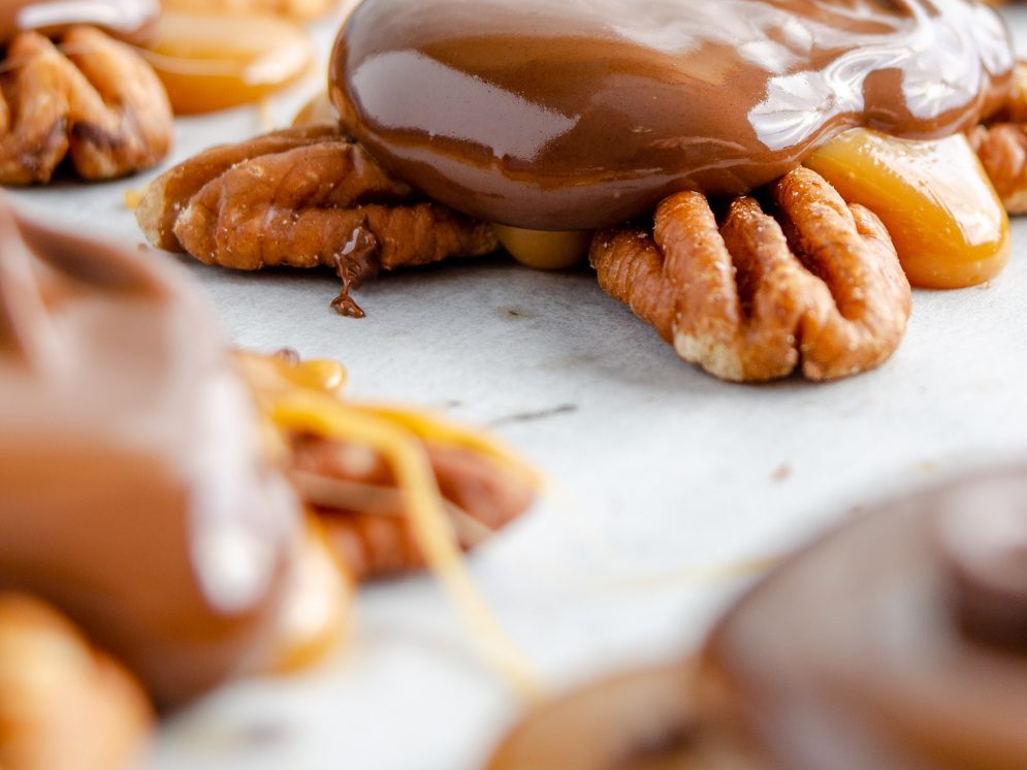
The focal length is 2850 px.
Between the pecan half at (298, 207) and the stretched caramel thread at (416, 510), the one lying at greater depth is the pecan half.
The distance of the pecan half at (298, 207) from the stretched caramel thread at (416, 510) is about 40 mm.
